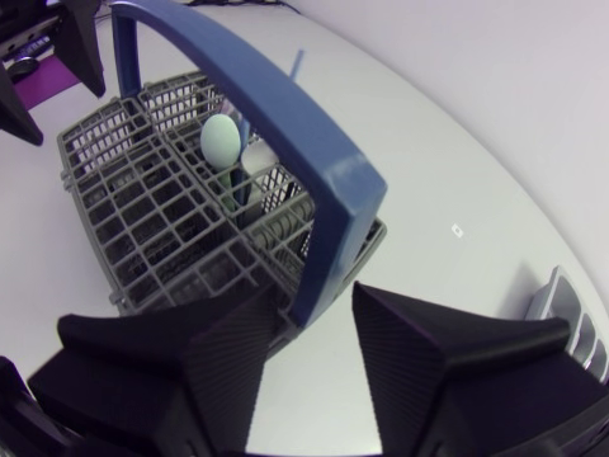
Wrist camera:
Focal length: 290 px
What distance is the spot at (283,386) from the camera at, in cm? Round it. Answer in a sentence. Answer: Measured from the camera, the spot at (283,386) is 22 cm away.
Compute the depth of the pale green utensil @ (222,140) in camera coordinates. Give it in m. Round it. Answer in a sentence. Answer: From the lens, the pale green utensil @ (222,140) is about 0.17 m away.
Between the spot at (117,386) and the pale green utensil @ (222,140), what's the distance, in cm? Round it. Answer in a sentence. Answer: Measured point to point, the spot at (117,386) and the pale green utensil @ (222,140) are 16 cm apart.
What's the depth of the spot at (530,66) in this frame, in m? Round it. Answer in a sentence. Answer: Relative to the camera, the spot at (530,66) sits at a depth of 0.34 m.
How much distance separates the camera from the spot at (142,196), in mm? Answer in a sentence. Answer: From the lens, the spot at (142,196) is about 142 mm away.
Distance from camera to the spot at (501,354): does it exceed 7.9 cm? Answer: no
